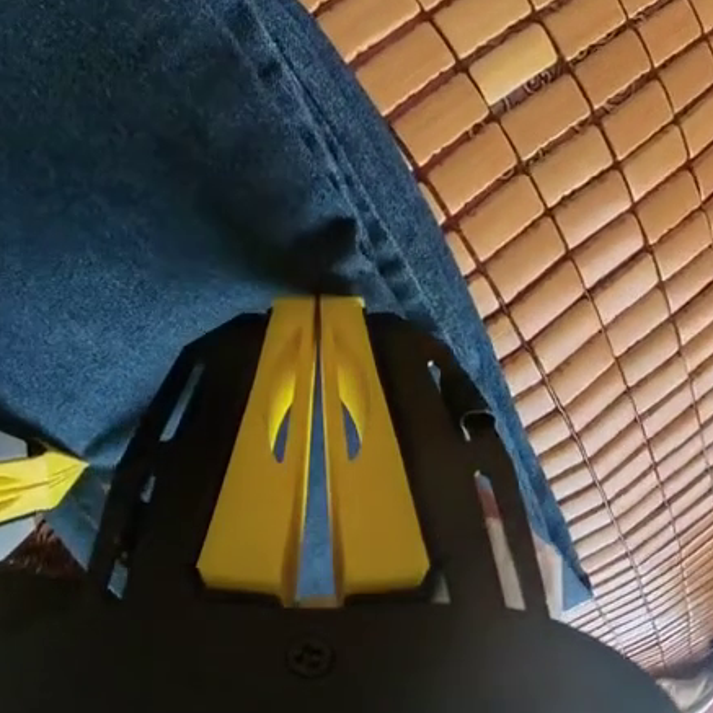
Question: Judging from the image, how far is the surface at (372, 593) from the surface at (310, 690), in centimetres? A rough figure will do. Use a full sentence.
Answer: The 3D distance between the surface at (372, 593) and the surface at (310, 690) comes to 2 cm.

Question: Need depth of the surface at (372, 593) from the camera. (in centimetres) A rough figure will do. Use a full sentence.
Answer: The surface at (372, 593) appears at a camera distance of 6 cm.

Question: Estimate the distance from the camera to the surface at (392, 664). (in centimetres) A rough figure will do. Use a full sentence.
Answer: Measured from the camera, the surface at (392, 664) is 5 cm away.

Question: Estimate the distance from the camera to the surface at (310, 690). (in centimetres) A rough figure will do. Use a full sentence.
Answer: The surface at (310, 690) sits 4 cm from the camera.

